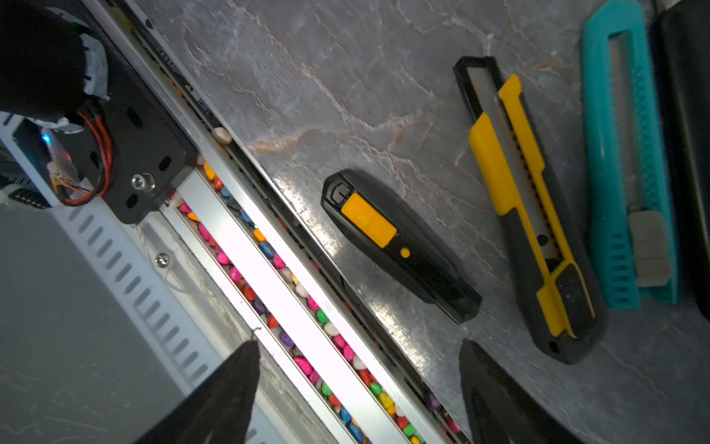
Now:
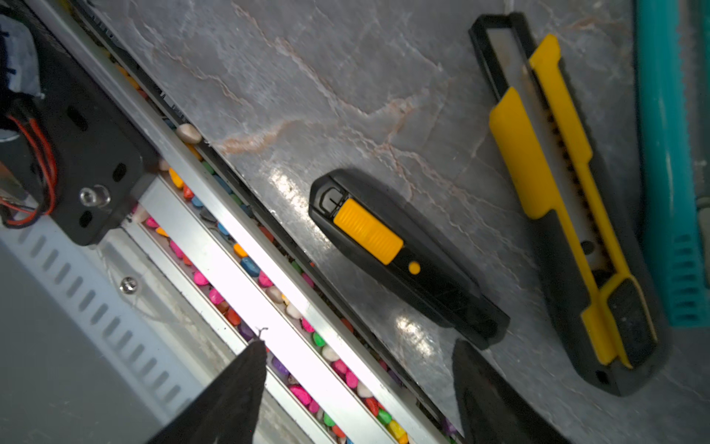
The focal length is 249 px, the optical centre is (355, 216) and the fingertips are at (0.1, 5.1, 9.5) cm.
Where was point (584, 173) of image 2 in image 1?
[539, 180]
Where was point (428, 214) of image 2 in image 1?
[419, 210]
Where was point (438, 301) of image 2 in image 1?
[424, 281]
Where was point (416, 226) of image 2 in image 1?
[408, 219]
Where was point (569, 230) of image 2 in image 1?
[527, 225]
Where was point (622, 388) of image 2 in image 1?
[569, 357]
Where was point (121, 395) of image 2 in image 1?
[144, 358]
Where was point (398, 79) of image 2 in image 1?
[398, 101]
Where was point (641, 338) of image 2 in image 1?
[581, 312]
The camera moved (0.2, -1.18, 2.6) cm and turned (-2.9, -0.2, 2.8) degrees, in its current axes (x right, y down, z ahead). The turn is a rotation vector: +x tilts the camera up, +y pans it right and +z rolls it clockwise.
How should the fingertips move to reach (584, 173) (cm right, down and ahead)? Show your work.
In image 1: (539, 180)
Lens distortion: small
Without the rotation = (539, 180) rotated by (2.9, 0.2, -2.8) degrees = (540, 158)
Parallax in x = 540 - 584 = -44 px
Pixels from centre = 540 - 355 = 185 px
Depth = (focal length * move right - pixels from centre * move ahead) / parallax = (249 * 0.2 - 185 * 2.6) / (-44) = (49.8 - 481) / (-44) = -431.2 / (-44) = 9.8 cm
Right of the camera = (x - centre x) * depth / focal length = (584 - 355) * 9.8 / 249 = 9.0 cm
Down from the camera = (y - centre y) * depth / focal length = (173 - 216) * 9.8 / 249 = -1.7 cm
Offset = (right, down, depth) - fingertips = (9.0, -1.7, 9.8) - (0.1, 5.1, 9.5) = (8.9, -6.8, 0.3) cm
If I closed now, would that point be between the fingertips? no
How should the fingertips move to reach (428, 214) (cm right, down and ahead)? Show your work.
In image 1: (419, 210)
Lens distortion: small
Without the rotation = (419, 210) rotated by (2.9, 0.2, -2.8) degrees = (419, 194)
Parallax in y = 194 - 214 = -20 px
Pixels from centre = 194 - 216 = -22 px
Depth = (focal length * move down - pixels from centre * move ahead) / parallax = (249 * (-1.18) - (-22) * 2.6) / (-20) = (-293.82 - (-57.2)) / (-20) = -236.62 / (-20) = 11.8 cm
Right of the camera = (x - centre x) * depth / focal length = (428 - 355) * 11.8 / 249 = 3.5 cm
Down from the camera = (y - centre y) * depth / focal length = (214 - 216) * 11.8 / 249 = -0.1 cm
Offset = (right, down, depth) - fingertips = (3.5, -0.1, 11.8) - (0.1, 5.1, 9.5) = (3.4, -5.2, 2.3) cm
If I closed now, would that point be between the fingertips? no
